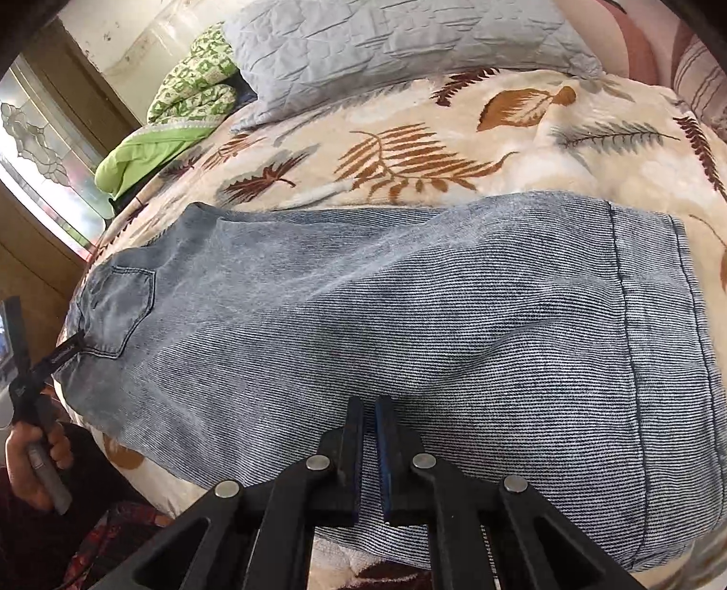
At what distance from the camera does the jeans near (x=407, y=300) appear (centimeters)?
12.6cm
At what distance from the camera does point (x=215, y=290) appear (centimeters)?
19.4cm
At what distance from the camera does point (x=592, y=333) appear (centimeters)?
9.0cm
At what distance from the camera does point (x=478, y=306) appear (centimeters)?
11.1cm
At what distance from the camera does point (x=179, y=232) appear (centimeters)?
26.2cm
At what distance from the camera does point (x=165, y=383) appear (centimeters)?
16.0cm
